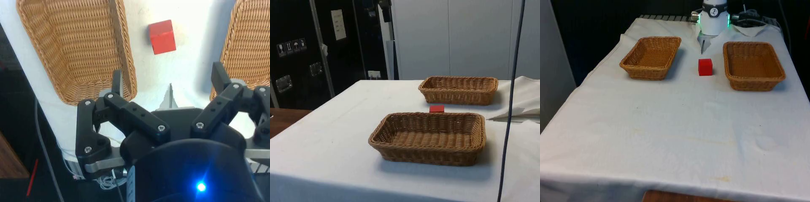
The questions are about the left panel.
Q1. Quick check: width of the cube at pixel (162, 37) in inches? Roughly is fine. Return JSON.
A1. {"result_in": 2}

